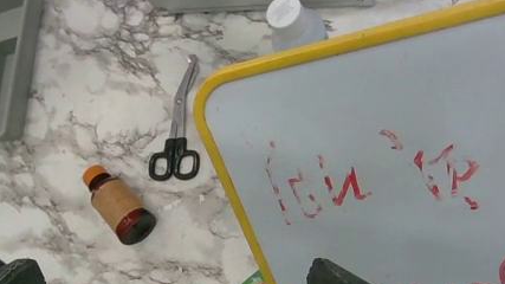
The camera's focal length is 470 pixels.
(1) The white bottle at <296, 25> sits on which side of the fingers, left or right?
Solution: right
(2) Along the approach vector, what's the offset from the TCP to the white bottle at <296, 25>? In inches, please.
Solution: 10.5 inches
